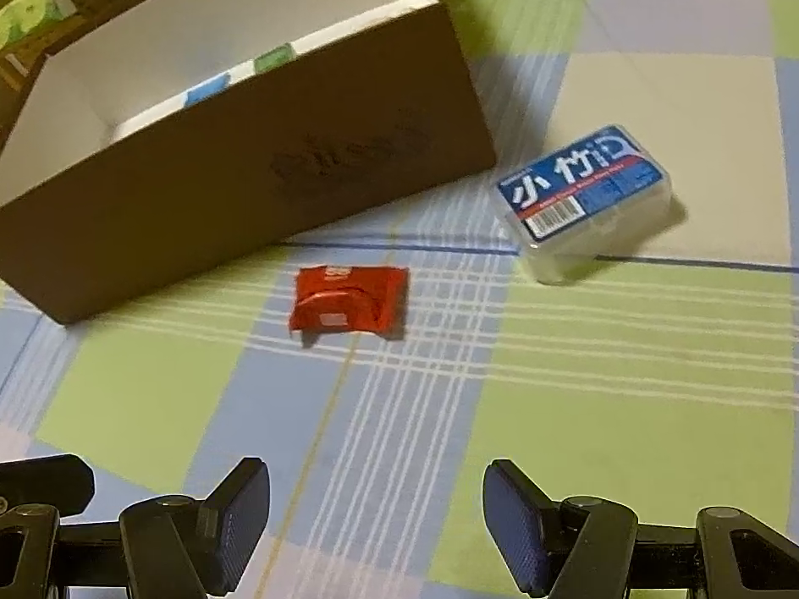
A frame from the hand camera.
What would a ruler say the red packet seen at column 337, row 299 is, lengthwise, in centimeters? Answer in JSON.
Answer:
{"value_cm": 5.9}
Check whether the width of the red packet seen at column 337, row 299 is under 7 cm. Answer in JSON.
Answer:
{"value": true}
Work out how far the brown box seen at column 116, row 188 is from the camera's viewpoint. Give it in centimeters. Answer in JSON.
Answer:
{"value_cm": 34.6}
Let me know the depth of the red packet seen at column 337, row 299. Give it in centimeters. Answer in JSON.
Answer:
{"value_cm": 33.6}
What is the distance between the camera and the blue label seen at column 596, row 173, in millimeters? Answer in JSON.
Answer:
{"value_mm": 303}
